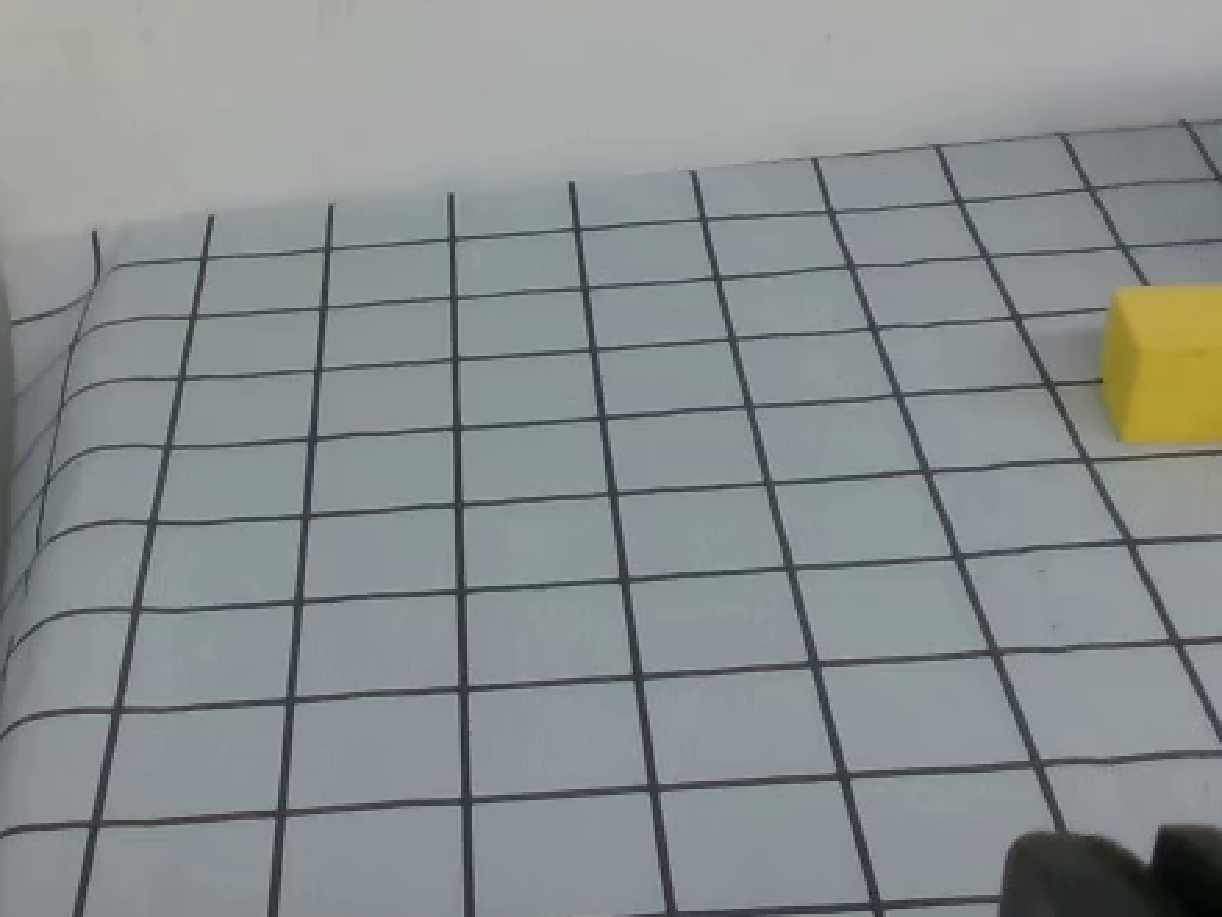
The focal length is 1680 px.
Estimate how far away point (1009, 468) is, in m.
0.573
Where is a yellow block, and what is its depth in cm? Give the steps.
Pixel: (1178, 348)
Endpoints: (1180, 287), (1180, 440)
Size in pixels = 440 - 287 = 153 px
True size ≈ 5.2 cm
Depth = focal length * true size / size in pixels = 1680 * 5.2 / 153 = 57.1 cm
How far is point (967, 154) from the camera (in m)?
0.749
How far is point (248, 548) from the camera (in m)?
0.564
